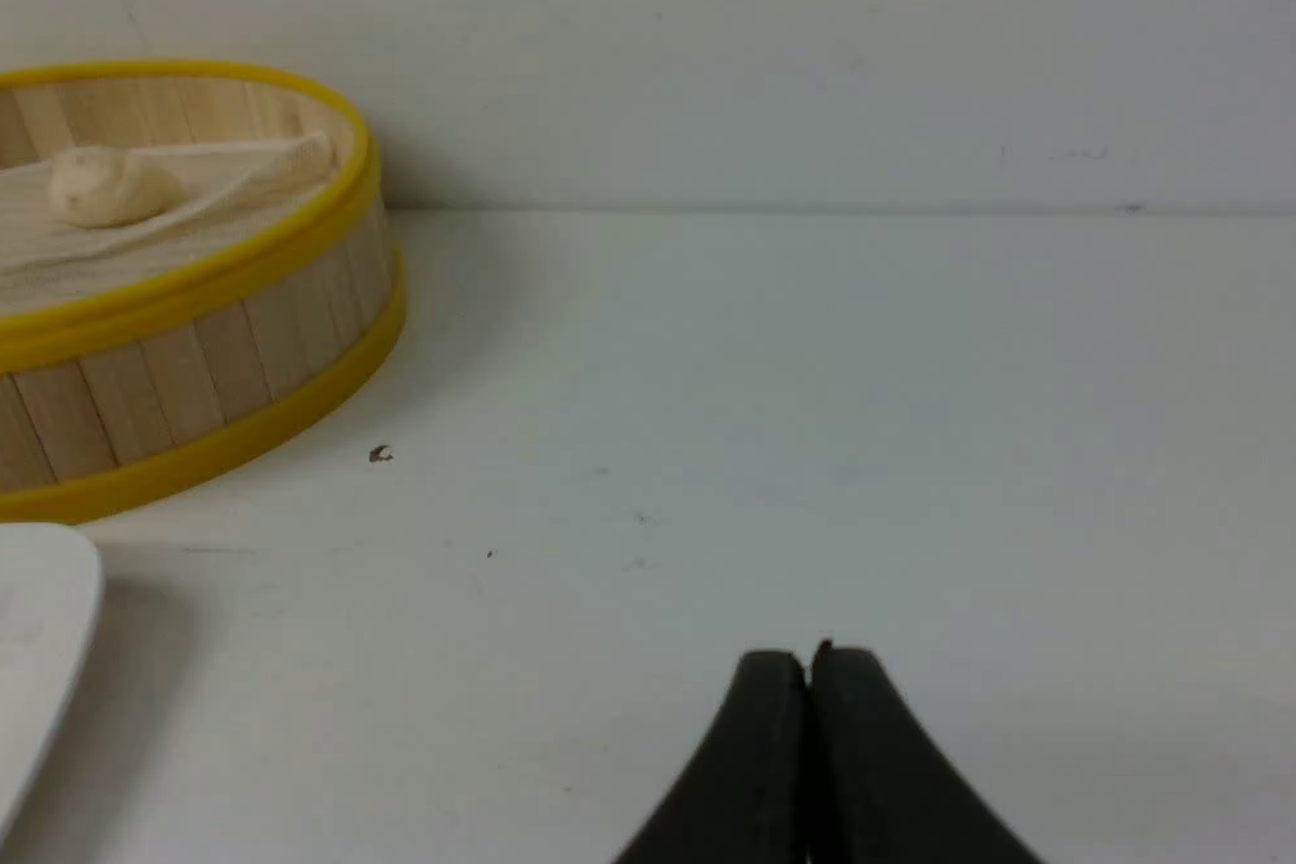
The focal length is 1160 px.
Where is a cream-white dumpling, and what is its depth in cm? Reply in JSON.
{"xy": [109, 187], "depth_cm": 50.1}
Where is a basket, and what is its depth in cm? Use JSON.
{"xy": [178, 361], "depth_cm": 38.2}
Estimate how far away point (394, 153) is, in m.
0.574
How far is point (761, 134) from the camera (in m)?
0.561
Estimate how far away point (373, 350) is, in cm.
46.0
